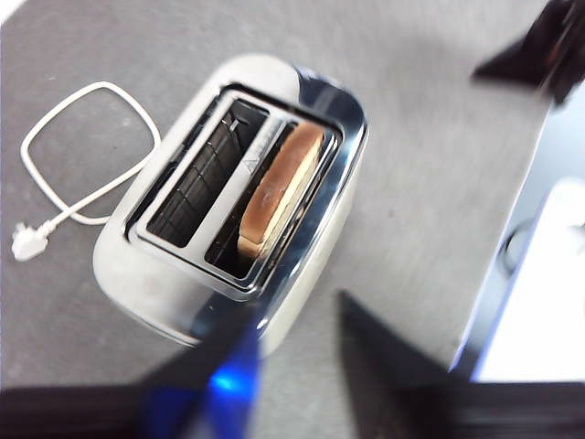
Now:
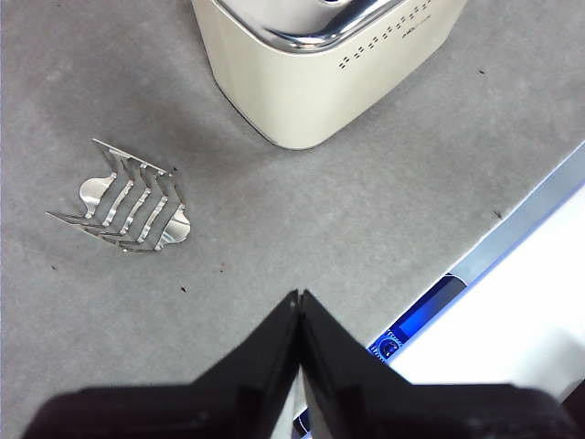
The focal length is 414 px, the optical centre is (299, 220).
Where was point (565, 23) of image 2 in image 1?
[443, 144]
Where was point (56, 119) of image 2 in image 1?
hidden
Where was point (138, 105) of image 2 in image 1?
[102, 365]
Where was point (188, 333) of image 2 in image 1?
out of view
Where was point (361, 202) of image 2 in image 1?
[335, 379]
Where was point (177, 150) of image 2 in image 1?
hidden
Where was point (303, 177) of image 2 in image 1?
[275, 376]
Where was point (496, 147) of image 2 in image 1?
[430, 279]
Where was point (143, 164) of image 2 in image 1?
hidden
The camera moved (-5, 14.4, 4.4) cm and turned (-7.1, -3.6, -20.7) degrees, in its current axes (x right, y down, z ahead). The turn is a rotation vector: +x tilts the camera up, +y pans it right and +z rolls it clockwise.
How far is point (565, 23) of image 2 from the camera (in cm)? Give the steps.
Same point in image 1: (443, 144)
Lens distortion: small
Corrected for the turn = (443, 144) rotated by (7.1, 3.6, 20.7) degrees = (504, 152)
Parallax in y = 152 - 23 = 129 px
Pixels from centre = 152 - 220 = -68 px
Depth = (focal length * move down - pixels from centre * move ahead) / parallax = (414 * 14.4 - (-68) * 4.4) / 129 = (5961.6 - (-299.2)) / 129 = 6260.8 / 129 = 48.5 cm
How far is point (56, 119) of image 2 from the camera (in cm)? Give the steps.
Same point in image 1: hidden, so can't triangulate
Depth by eye: about 44.0 cm
